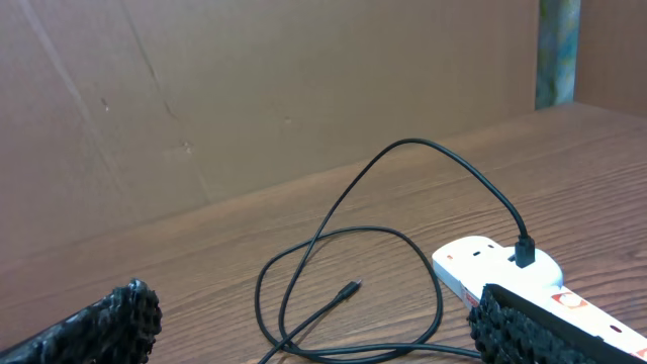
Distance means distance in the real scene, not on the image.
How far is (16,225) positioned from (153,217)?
0.823 ft

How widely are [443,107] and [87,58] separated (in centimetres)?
61.7

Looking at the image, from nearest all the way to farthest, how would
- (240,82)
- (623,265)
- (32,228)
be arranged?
1. (623,265)
2. (240,82)
3. (32,228)

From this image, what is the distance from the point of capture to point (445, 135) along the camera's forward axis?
639 millimetres

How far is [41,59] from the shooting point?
0.518 m

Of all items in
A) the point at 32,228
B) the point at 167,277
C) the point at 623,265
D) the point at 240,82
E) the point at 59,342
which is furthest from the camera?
the point at 32,228

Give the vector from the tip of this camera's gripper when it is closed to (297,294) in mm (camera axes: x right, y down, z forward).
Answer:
(-25, 92, 269)

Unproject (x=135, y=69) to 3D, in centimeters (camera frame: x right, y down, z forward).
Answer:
(-30.5, -18.4, 53.8)

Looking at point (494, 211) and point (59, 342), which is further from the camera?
point (494, 211)

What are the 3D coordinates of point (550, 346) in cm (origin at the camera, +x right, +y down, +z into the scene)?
(4.7, 3.4, 6.6)

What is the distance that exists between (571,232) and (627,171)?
144 mm

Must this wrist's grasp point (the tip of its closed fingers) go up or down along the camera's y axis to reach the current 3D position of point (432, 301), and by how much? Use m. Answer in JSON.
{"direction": "down", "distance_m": 0.079}

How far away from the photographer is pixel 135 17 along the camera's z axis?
1.672 ft

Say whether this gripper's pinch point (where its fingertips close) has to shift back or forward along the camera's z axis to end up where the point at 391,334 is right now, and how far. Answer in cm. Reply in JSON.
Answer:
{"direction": "forward", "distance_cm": 19.4}

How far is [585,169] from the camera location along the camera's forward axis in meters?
0.420

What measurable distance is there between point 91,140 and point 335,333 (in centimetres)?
54.0

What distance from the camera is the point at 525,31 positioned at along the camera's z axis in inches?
22.76

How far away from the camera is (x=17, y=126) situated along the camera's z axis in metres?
0.552

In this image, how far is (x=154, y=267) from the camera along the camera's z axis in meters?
0.500

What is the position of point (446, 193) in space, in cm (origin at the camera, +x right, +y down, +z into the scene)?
(17.5, 1.8, 45.8)

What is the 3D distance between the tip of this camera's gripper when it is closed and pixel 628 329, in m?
0.236

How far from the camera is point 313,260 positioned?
16.17 inches

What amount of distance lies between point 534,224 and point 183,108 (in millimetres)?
547

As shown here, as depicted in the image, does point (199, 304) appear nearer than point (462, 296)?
No

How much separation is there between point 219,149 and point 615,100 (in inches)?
27.31

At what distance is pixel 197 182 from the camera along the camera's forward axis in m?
0.624

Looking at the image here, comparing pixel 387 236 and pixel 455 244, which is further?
pixel 387 236
